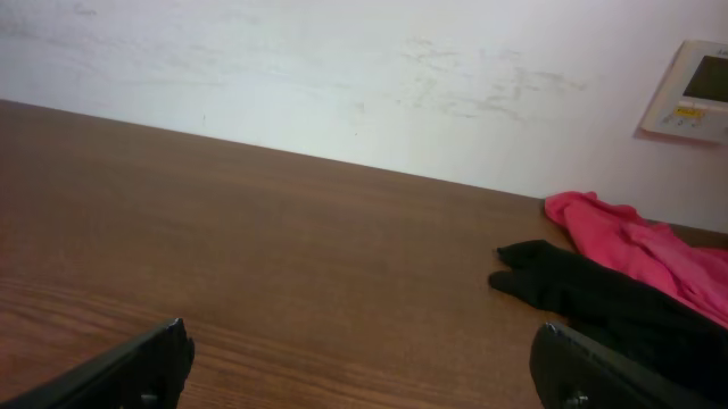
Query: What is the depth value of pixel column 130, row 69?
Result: 61.0 centimeters.
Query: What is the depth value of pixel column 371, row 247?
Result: 42.8 centimeters.
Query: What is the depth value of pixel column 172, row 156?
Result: 56.3 centimeters.
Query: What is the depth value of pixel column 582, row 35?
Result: 49.7 centimeters.
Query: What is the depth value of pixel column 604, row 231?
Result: 50.0 centimeters.
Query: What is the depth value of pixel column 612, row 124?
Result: 54.5 centimeters.
